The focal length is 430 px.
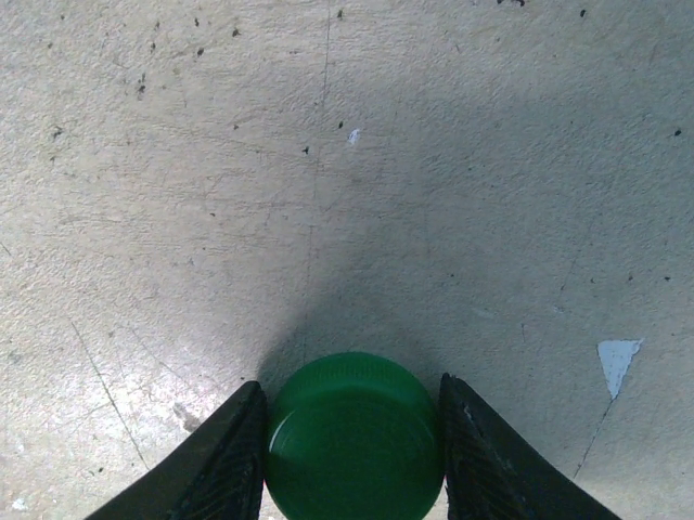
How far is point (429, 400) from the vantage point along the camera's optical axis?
0.304 feet

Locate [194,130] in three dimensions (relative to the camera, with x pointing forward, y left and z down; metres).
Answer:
(0.089, 0.032, -0.027)

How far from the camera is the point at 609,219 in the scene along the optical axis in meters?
0.089

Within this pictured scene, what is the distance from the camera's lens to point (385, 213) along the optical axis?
90 millimetres

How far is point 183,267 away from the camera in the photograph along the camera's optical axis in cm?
9.3

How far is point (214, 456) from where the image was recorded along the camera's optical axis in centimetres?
6.3

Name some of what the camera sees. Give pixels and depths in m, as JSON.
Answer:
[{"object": "dark green cap", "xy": [354, 433], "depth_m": 0.086}]

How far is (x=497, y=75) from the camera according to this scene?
0.085m

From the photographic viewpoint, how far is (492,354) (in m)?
0.095

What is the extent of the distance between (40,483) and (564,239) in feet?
0.444

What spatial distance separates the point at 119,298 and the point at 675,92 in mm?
125

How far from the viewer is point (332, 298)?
94 millimetres

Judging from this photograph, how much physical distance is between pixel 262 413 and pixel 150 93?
7.1cm

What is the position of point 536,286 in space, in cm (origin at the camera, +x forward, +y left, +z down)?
(9.2, -4.1, 0.6)

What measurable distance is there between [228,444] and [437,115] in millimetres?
73
